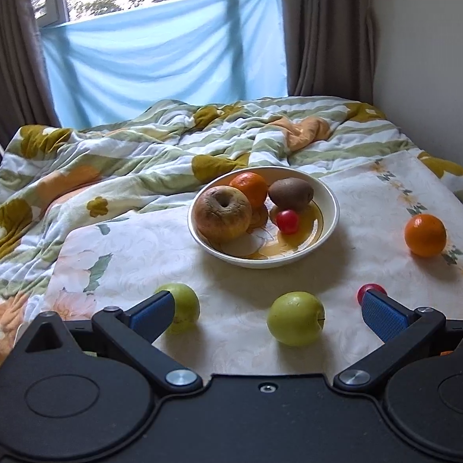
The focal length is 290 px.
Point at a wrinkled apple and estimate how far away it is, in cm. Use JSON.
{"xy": [223, 214], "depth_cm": 32.8}
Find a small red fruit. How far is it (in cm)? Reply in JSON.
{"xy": [288, 222], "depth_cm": 36.2}
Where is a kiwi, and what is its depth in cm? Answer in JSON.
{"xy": [292, 193], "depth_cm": 38.3}
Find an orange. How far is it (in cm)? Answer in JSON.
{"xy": [424, 235], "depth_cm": 31.6}
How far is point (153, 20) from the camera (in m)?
1.10
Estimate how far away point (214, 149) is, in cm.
94.3
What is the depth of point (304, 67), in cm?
129.5
